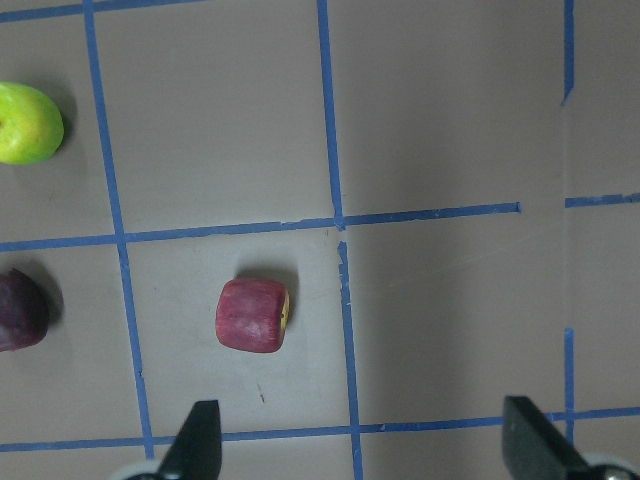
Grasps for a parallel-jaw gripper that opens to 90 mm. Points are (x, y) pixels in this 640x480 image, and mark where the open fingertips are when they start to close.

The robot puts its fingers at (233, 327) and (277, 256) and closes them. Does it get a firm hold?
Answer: No

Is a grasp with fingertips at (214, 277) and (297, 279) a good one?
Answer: No

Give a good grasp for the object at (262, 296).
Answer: [[211, 309], [295, 316]]

